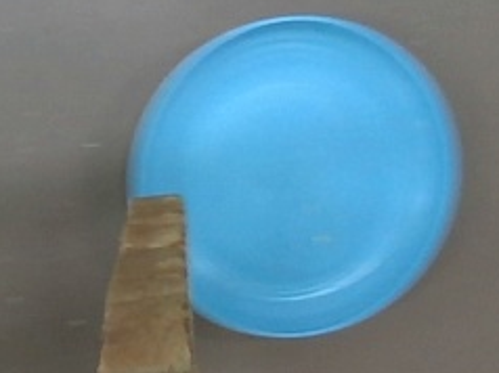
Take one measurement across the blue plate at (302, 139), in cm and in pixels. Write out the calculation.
Real span ≈ 19.8 cm
Edge pixels: (223, 36), (380, 309)
Span in pixels = √((380 - 223)² + (309 - 36)²) = 315 px
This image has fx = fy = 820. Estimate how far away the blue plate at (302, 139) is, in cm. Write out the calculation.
Depth = focal length · real span / span in pixels = 820 · 19.8 / 315 = 51.5 cm
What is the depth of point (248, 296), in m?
0.52
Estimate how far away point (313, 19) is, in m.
0.47
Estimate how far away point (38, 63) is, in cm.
48.2
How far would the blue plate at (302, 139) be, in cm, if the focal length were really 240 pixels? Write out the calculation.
Depth = focal length · real span / span in pixels = 240 · 19.8 / 315 = 15.1 cm
